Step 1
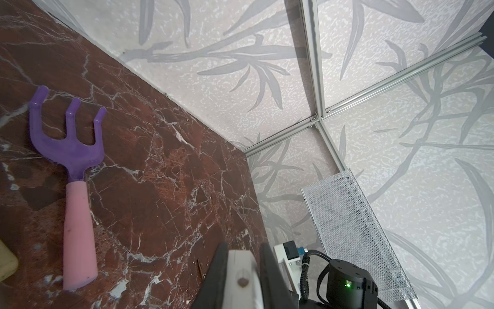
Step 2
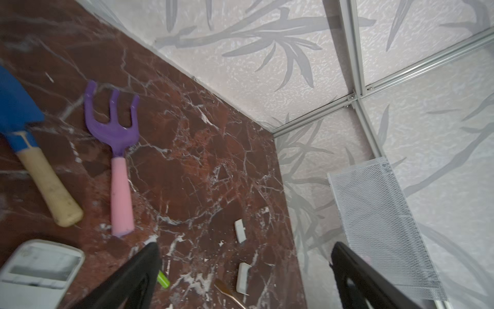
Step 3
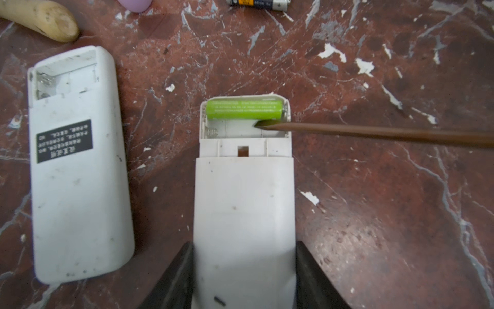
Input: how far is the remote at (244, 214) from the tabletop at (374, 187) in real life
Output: 7.6 cm.
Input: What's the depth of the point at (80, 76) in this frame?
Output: 11.9 cm.
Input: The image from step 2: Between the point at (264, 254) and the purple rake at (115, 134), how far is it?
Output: 45.8 cm.
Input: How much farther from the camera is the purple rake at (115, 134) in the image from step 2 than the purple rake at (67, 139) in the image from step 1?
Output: 5.4 cm.
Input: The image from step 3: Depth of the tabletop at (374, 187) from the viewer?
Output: 9.9 cm.
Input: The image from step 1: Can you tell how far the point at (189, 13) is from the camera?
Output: 35.1 cm.
